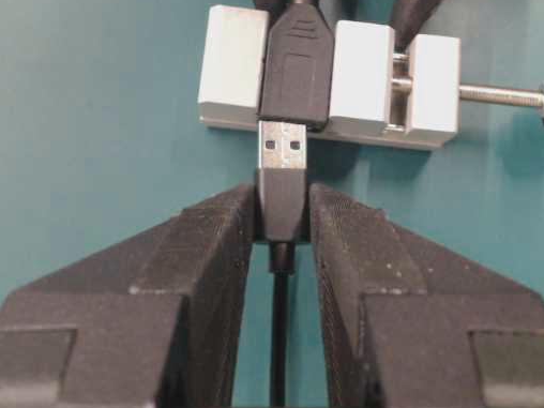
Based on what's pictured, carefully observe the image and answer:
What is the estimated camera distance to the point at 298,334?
0.587ft

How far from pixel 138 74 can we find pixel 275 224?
2.20 inches

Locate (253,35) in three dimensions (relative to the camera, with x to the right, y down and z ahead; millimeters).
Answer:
(-4, -39, 162)

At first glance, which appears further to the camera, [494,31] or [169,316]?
[494,31]

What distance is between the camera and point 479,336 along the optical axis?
0.078m

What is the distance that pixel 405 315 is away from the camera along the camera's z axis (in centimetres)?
8.3

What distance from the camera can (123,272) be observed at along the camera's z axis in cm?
9.5

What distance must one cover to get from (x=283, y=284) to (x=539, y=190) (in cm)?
7.5

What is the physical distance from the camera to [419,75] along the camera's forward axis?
0.544 feet

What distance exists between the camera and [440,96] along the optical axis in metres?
0.165

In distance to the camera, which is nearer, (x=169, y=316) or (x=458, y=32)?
(x=169, y=316)

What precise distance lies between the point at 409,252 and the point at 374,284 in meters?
0.016

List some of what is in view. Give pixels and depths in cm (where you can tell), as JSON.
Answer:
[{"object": "USB cable", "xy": [285, 204]}, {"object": "female connector", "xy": [296, 63], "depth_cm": 16.2}]

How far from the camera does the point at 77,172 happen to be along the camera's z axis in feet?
0.595

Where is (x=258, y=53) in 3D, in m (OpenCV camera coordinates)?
(-0.003, -0.035, 0.162)

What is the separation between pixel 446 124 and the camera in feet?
0.541

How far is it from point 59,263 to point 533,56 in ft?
0.456
